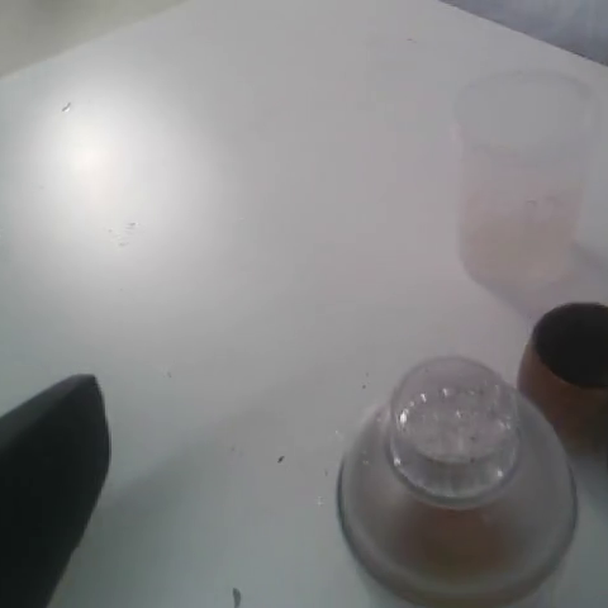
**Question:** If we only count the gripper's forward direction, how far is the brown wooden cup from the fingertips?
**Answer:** Close to 9.6 in.

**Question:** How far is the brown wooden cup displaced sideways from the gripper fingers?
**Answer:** Close to 5.8 in to the right.

